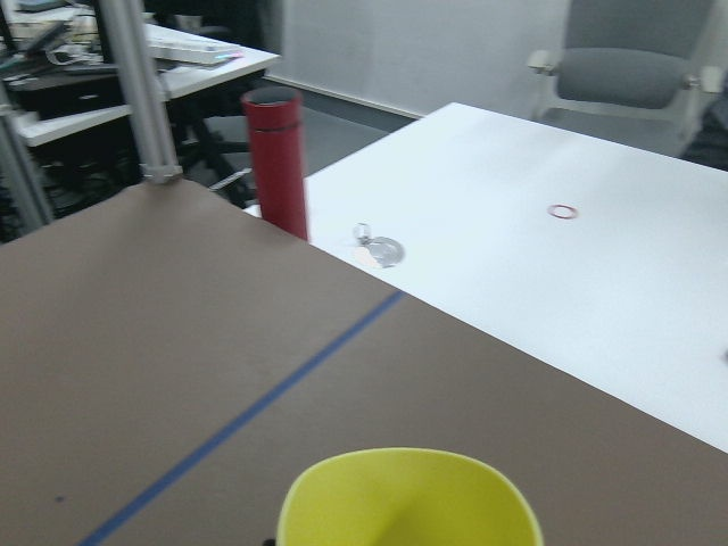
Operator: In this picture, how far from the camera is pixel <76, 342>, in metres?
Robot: around 0.467 m
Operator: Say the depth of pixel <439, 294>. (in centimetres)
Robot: around 66.0 cm
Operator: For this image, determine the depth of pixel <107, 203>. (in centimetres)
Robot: around 65.8 cm
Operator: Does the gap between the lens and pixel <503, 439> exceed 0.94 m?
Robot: no
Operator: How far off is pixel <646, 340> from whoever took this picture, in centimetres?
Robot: around 58.6 cm
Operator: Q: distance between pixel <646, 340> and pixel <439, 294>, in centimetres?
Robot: around 23.7 cm
